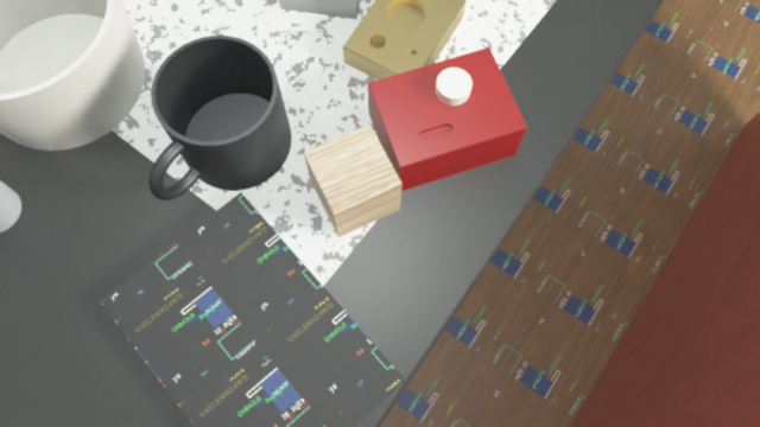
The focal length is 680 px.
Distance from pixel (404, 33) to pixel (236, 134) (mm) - 161 mm
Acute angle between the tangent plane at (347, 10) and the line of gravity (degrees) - 0 degrees
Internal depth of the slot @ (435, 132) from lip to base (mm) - 3 mm
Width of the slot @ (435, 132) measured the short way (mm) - 9 mm
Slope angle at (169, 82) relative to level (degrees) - 90 degrees
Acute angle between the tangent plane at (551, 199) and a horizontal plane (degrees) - 0 degrees
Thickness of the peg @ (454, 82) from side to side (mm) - 26 mm
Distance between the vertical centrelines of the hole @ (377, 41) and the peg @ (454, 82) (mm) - 83 mm
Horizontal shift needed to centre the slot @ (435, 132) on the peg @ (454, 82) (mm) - 38 mm
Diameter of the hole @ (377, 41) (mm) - 13 mm
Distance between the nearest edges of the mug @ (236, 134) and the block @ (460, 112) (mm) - 65 mm
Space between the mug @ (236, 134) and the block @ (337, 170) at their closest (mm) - 27 mm
